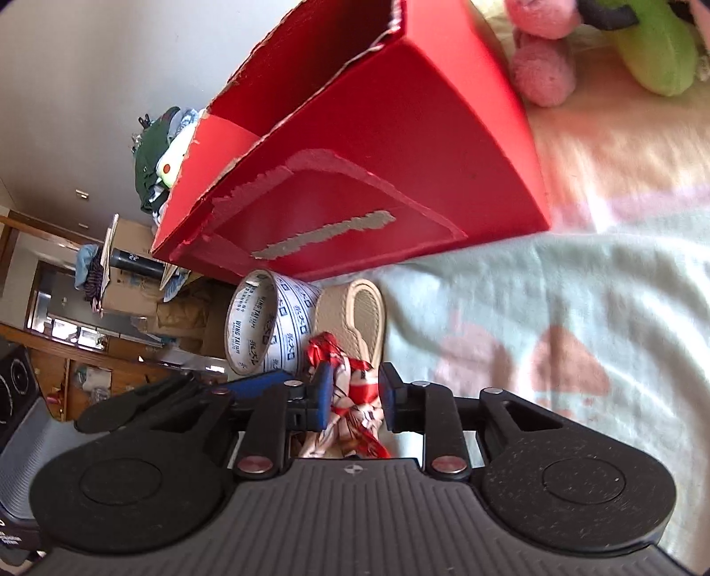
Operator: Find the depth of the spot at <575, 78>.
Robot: 149 millimetres
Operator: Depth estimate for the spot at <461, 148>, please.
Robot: 108 millimetres
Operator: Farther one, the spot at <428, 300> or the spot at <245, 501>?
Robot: The spot at <428, 300>
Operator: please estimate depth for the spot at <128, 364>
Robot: 2089 millimetres
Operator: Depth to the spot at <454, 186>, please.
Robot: 131 millimetres
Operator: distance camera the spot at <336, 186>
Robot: 141 millimetres
